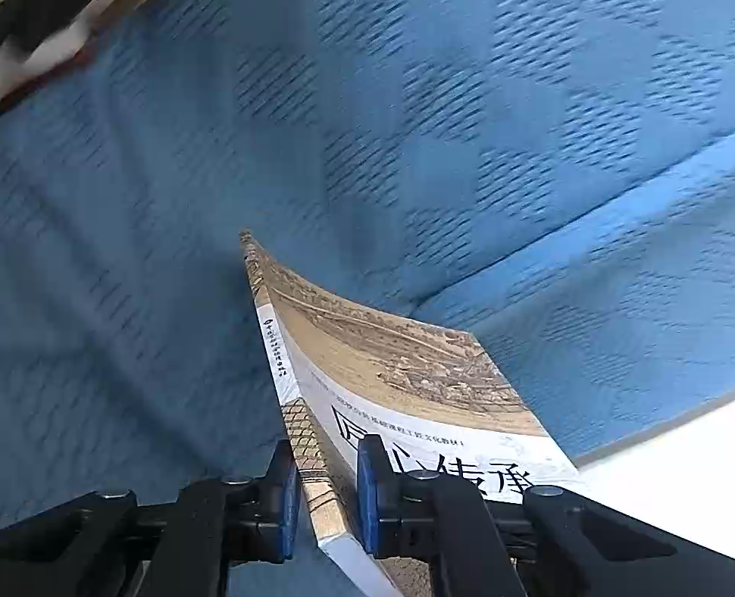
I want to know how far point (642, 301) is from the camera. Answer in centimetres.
50.6 centimetres.

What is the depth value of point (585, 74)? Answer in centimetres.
38.4 centimetres.

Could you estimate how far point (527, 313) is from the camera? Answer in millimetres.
513 millimetres.

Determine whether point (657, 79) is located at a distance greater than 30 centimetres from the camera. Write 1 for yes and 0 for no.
1

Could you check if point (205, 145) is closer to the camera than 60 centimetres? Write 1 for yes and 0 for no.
1

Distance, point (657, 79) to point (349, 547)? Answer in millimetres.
417 millimetres.

